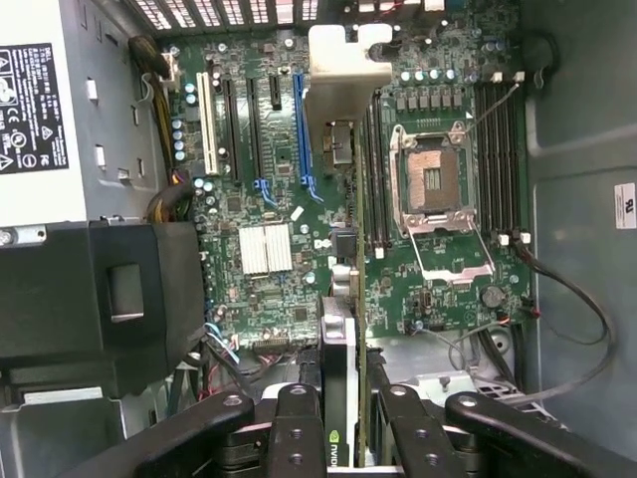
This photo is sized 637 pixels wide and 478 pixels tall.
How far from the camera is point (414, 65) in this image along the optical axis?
35.3 centimetres

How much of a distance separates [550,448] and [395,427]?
1.25 inches

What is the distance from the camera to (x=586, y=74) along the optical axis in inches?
11.33

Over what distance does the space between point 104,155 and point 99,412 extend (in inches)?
6.06

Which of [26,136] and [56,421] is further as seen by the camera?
[56,421]

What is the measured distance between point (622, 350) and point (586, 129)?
16.3 centimetres

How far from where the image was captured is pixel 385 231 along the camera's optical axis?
0.359 metres

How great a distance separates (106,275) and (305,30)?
0.266 m

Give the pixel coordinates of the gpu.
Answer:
(344, 300)

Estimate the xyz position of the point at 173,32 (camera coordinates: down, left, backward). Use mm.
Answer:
(-182, 123, -333)

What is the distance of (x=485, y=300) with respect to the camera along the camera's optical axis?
366 mm

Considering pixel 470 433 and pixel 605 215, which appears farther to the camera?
pixel 605 215

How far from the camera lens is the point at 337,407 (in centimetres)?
12.8

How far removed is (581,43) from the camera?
290 millimetres

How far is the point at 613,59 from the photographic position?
10.35 inches

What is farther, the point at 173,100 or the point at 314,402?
the point at 173,100

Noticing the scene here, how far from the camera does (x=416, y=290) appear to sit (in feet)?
1.208

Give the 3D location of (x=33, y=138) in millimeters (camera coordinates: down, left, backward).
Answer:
(-55, 149, -203)
